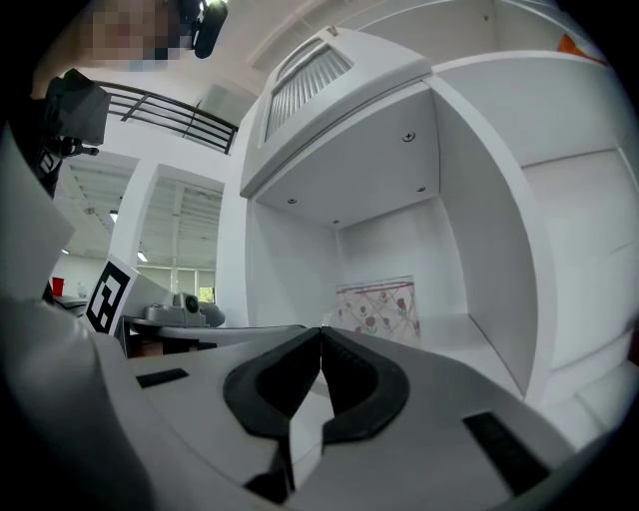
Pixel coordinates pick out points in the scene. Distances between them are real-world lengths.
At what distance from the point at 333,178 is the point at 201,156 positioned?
2.037m

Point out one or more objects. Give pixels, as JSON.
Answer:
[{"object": "cup", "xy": [378, 310]}]

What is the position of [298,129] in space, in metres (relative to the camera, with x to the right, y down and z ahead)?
(-0.026, -0.143, 0.140)

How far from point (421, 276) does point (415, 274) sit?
0.013 metres

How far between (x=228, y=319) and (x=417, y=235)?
124.1 centimetres

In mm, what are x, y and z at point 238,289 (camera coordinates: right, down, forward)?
(-535, 223, 896)

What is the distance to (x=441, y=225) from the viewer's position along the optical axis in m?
0.246

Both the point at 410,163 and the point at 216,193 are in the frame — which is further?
the point at 216,193

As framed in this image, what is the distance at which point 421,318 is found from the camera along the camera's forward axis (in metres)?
0.256

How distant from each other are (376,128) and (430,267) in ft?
0.848

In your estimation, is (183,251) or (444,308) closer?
(444,308)

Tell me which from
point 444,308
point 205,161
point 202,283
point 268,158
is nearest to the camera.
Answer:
point 268,158

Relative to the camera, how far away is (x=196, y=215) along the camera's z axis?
6.836ft

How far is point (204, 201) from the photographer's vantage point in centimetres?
181.6

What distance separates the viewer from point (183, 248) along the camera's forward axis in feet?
10.104

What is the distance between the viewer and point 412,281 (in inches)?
10.89

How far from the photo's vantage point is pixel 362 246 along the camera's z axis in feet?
1.158

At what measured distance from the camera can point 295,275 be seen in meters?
0.256
